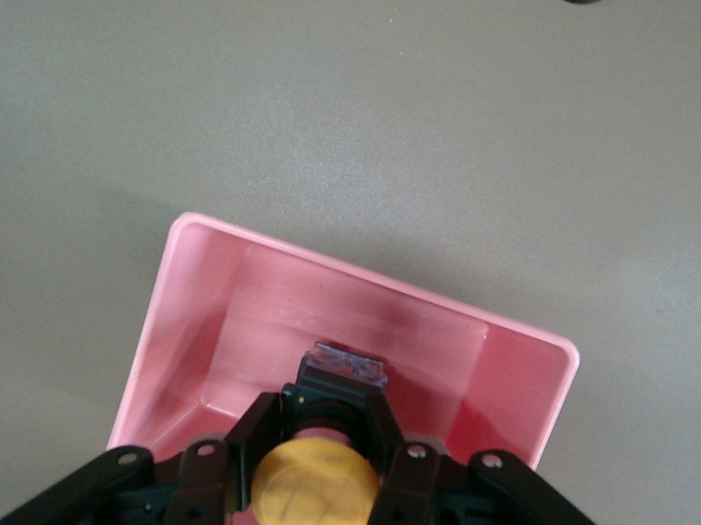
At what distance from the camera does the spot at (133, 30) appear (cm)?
20.4cm.

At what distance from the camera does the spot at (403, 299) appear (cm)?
20.9cm.

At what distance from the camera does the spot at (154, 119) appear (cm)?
20.7cm.

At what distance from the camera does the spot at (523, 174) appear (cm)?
20.5cm.

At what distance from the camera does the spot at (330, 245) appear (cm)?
21.0cm.

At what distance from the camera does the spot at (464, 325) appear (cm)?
21.0cm.

